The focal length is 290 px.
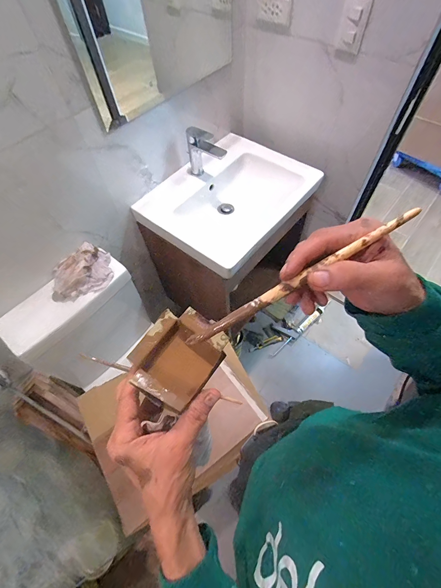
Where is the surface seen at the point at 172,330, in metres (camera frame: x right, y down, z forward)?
(-0.050, 0.038, 0.296)

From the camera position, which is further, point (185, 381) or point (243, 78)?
point (243, 78)

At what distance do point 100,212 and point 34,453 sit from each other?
3.120 ft

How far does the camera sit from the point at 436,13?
68.1 centimetres

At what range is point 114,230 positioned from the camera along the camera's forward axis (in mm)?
981

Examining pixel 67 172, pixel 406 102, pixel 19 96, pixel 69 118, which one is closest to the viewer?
pixel 19 96

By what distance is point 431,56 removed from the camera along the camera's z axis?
0.686m

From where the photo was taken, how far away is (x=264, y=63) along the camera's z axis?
3.265 ft

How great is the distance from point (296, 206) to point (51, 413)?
1180 millimetres

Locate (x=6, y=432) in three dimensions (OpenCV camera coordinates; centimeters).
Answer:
(-77.2, 49.9, 102.7)

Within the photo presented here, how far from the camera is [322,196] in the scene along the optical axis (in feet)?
4.073

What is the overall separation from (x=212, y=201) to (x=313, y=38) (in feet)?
1.851

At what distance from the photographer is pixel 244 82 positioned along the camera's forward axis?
3.541 feet

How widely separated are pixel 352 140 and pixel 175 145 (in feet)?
2.183

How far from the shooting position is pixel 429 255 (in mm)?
1974

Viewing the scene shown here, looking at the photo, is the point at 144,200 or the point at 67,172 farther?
the point at 144,200

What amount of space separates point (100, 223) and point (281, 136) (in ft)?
2.769

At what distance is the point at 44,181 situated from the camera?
0.718m

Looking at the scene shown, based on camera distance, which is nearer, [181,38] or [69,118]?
[69,118]

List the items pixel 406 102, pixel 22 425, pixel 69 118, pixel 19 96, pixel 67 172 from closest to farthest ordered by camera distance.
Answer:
pixel 19 96, pixel 69 118, pixel 67 172, pixel 406 102, pixel 22 425

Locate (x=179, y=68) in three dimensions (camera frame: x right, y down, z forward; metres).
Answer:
(-0.174, -0.962, 1.219)

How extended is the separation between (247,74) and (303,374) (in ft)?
4.640

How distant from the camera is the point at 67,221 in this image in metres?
0.831
